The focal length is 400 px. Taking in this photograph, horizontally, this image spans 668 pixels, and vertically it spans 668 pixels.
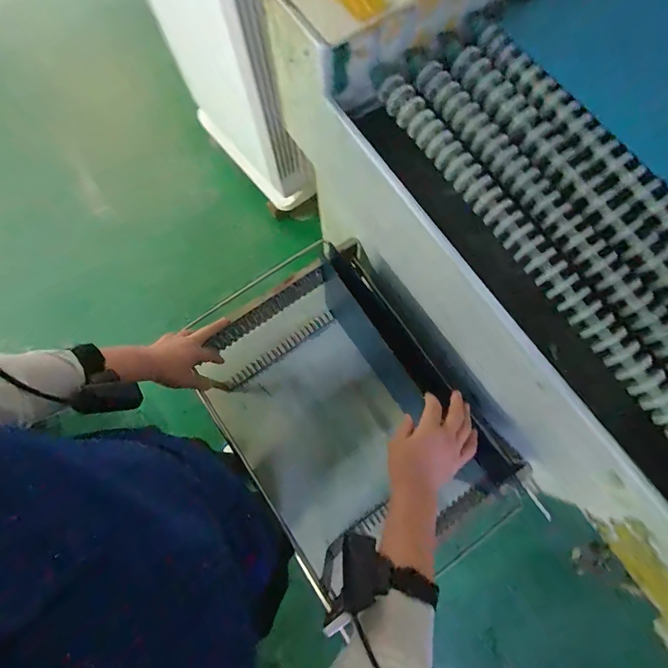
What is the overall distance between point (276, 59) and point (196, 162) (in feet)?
4.561

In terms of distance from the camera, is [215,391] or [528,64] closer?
[528,64]

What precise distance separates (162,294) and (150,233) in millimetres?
283

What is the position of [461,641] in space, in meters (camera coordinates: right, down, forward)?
(0.335, 0.811, 1.052)

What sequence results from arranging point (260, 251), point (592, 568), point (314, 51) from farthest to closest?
1. point (260, 251)
2. point (592, 568)
3. point (314, 51)

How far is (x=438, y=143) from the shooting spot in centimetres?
52.3

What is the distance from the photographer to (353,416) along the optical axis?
2.936 ft

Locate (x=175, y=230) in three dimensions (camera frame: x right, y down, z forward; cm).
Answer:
(-69.3, -45.1, 174.0)

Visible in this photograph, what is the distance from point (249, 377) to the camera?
3.188 feet

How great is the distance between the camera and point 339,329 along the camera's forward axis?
3.178 ft

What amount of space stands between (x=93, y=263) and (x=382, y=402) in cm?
147.9

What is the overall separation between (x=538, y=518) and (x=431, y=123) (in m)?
1.017

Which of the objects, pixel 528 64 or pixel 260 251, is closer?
pixel 528 64

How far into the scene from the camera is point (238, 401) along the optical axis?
37.08 inches

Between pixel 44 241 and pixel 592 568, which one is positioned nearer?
pixel 592 568

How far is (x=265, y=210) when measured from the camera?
168.1 centimetres

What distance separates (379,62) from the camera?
0.562 m

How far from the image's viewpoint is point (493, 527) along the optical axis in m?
0.693

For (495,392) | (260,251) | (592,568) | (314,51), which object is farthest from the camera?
(260,251)

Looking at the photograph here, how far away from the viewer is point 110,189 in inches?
71.17

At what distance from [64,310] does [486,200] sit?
5.645ft

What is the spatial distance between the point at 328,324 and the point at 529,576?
80.1cm

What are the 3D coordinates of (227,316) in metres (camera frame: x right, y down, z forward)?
(-0.201, -0.032, 0.753)
